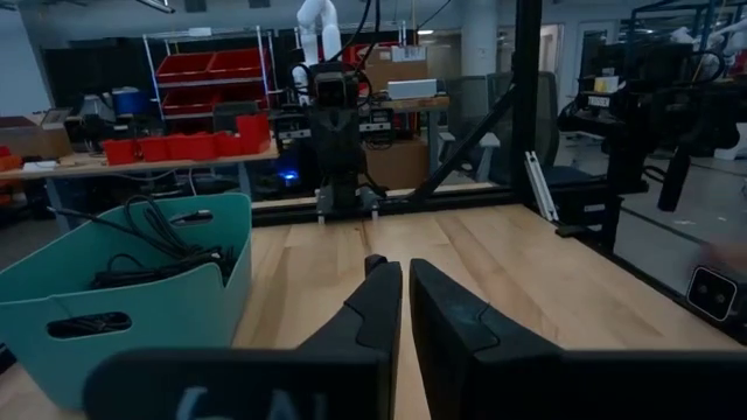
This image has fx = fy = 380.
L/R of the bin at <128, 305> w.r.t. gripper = left
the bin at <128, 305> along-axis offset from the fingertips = 15 cm
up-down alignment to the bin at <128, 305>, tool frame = down: 11 cm
